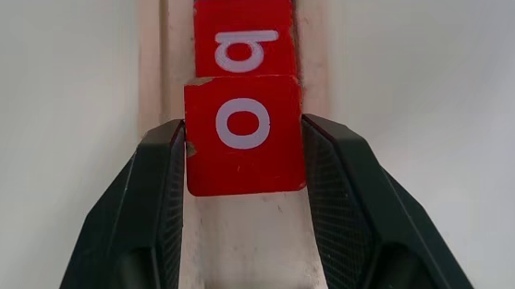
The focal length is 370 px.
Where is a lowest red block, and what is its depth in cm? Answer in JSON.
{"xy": [241, 119], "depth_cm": 9.7}
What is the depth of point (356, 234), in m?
0.062
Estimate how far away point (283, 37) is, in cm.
11.3
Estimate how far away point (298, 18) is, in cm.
12.1
